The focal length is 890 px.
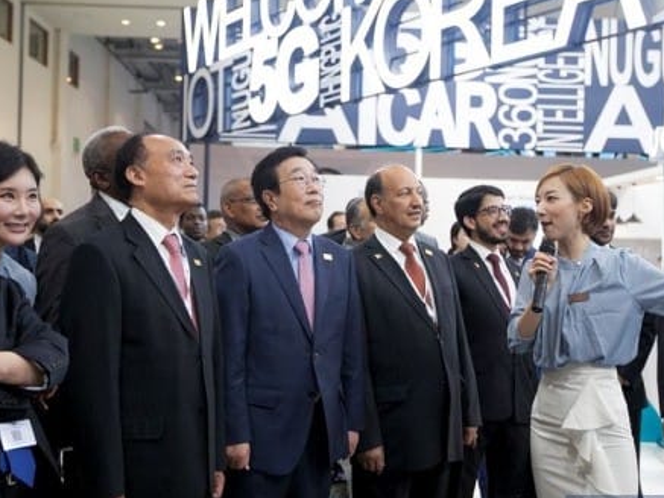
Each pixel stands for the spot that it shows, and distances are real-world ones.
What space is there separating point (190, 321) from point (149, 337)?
13 cm

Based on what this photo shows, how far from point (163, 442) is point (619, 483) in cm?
153

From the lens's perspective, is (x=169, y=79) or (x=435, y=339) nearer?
(x=435, y=339)

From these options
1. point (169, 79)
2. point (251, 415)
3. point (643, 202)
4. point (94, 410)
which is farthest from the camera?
point (169, 79)

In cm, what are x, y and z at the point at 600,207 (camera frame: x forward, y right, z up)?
(312, 93, 14)

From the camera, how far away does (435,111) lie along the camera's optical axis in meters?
9.14

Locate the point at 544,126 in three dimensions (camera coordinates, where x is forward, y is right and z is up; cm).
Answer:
(934, 220, 127)

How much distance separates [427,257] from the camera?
3564mm

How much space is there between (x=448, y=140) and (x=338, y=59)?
223 centimetres

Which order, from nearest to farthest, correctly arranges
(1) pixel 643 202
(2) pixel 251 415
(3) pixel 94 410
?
(3) pixel 94 410 < (2) pixel 251 415 < (1) pixel 643 202

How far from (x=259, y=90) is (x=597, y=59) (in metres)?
3.66

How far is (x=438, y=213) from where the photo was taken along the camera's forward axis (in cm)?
908

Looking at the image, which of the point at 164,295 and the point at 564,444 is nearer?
the point at 164,295

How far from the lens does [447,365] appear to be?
3367mm

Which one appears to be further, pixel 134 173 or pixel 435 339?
pixel 435 339

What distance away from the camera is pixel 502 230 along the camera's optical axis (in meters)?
4.20

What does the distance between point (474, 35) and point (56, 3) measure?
9.68m

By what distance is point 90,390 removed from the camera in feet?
7.70

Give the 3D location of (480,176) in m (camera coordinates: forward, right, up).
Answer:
(10.93, 1.81, 0.88)

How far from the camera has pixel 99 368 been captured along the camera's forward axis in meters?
2.37

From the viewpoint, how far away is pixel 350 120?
9272mm

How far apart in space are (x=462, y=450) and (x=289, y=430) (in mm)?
853

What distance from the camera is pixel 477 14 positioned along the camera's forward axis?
5.99 meters
